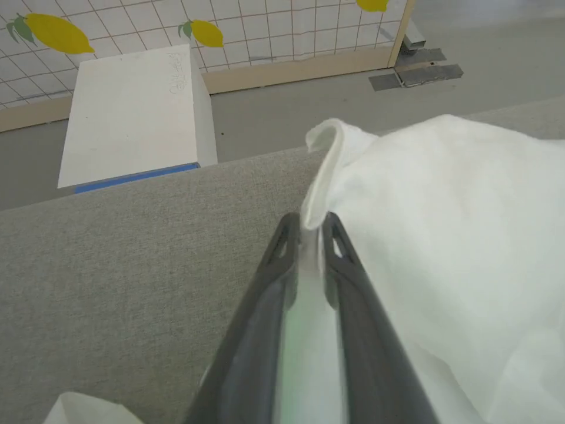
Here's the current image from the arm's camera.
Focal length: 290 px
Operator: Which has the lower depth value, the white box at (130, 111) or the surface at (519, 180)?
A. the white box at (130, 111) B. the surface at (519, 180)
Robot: B.
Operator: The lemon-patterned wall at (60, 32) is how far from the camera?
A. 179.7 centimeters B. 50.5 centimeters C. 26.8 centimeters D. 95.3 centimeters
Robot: B.
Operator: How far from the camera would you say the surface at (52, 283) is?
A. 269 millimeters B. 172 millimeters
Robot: B.
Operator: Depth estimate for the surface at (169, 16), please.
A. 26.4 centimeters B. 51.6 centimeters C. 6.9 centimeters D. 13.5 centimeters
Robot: B.
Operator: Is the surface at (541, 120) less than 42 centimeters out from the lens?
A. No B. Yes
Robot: B.
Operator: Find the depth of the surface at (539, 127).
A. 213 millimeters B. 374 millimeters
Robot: A.
